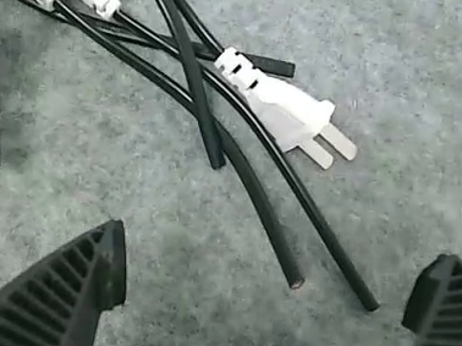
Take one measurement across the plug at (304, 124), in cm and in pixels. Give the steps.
Real size ≈ 5.1 cm
Opposite edges: (229, 82), (356, 153)
Apparent size = √((356 − 229)² + (153 − 82)²) = 145 px
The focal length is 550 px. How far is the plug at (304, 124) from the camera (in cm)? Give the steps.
Depth = focal length × real size / apparent size = 550 × 5.1 / 145 = 19.3 cm
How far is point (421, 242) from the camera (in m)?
0.18
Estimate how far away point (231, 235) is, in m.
0.17
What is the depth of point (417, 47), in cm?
21.7
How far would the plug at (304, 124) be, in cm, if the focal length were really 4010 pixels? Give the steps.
Depth = focal length × real size / apparent size = 4010 × 5.1 / 145 = 141.0 cm
